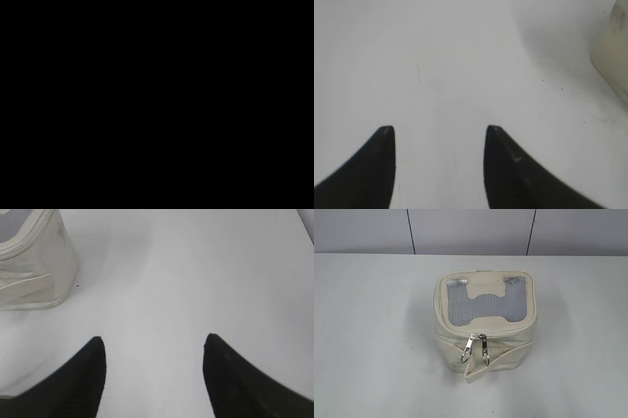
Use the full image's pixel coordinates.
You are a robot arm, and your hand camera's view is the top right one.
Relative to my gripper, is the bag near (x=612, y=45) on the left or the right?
Right
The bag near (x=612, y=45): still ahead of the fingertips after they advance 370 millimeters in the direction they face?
Nope
